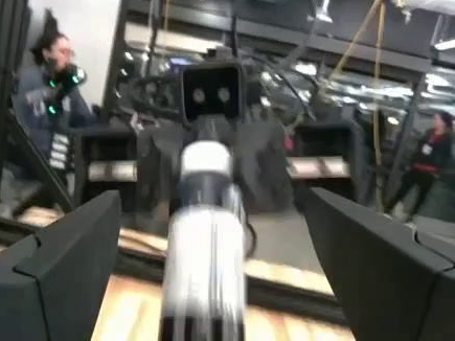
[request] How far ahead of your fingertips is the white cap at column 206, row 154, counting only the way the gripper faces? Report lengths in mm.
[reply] 49
